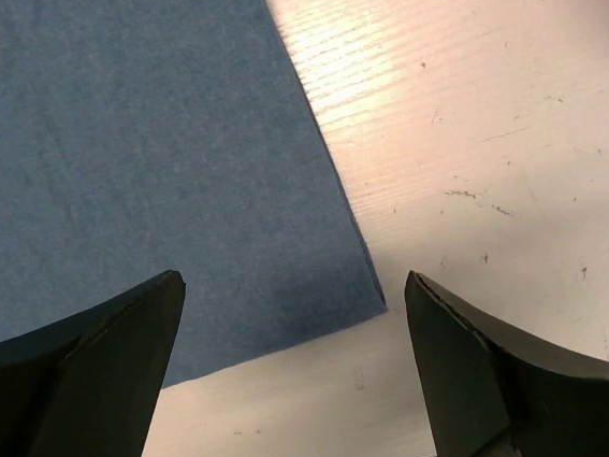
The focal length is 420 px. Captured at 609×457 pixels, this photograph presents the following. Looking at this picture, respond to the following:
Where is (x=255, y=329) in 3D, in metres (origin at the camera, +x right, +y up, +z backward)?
(-0.028, -0.057, -0.235)

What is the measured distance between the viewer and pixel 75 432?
8.3 centimetres

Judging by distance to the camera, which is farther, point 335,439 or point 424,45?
point 335,439

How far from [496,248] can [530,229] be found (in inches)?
0.75

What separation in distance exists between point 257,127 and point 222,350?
4.91 inches

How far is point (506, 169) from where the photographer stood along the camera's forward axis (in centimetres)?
21.0

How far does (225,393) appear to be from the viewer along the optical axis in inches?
9.57

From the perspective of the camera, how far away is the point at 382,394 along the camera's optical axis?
0.768 feet

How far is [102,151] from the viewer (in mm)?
229

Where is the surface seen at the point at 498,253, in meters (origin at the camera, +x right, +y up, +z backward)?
(0.101, -0.013, -0.216)

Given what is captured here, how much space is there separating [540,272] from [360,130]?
0.120 meters

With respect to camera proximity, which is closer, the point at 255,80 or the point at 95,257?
the point at 255,80

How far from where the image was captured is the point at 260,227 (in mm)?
226

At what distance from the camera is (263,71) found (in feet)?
0.705

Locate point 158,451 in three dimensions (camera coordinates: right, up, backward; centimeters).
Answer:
(-8.9, -13.6, -25.3)

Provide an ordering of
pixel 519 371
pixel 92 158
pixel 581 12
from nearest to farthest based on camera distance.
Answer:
pixel 519 371 → pixel 581 12 → pixel 92 158

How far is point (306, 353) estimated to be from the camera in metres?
0.235

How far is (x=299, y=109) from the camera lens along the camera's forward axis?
0.216 metres

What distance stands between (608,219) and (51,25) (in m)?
0.305

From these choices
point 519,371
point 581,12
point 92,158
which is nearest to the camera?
point 519,371

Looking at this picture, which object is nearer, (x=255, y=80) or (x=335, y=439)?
(x=255, y=80)

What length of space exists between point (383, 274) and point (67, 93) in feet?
0.640

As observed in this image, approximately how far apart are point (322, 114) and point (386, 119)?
0.032 meters
